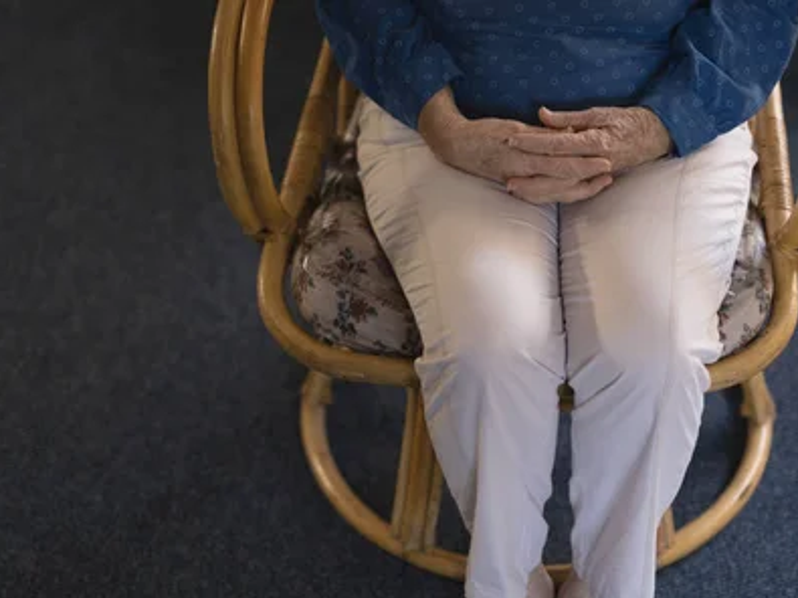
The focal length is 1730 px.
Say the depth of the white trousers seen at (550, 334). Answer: 165 cm.
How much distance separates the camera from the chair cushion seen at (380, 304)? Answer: 171 cm.
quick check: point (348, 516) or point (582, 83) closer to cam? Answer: Point (582, 83).
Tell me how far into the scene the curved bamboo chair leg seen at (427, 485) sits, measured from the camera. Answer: 193 cm.
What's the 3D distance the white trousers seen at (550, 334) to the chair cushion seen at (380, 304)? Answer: 18 cm.
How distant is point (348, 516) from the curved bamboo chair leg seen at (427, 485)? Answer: 13 cm.
